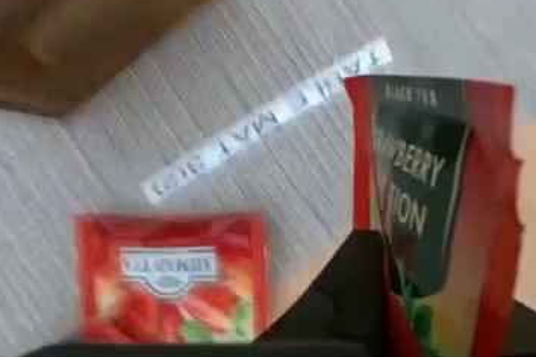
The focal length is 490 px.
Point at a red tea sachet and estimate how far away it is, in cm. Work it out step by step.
Location: (173, 268)
Endpoints: (80, 279), (266, 278)
Size in the image = √((266 - 80)² + (279 - 278)²) = 186 px
Real size ≈ 6.6 cm
Depth = focal length × real size / size in the image = 490 × 6.6 / 186 = 17.4 cm
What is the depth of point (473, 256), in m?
0.057
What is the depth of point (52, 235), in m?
0.176
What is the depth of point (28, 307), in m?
0.177
